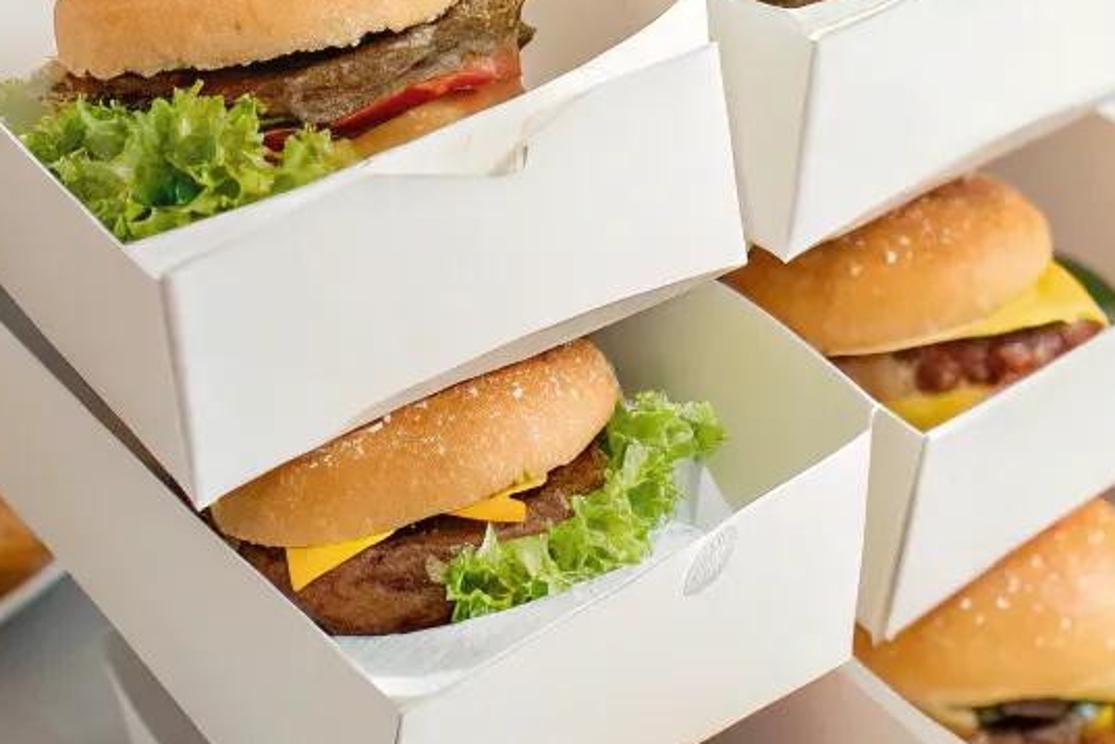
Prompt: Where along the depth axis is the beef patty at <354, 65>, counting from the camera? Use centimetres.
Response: about 76.8 centimetres

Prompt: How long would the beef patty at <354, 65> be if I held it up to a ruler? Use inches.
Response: about 4.2 inches

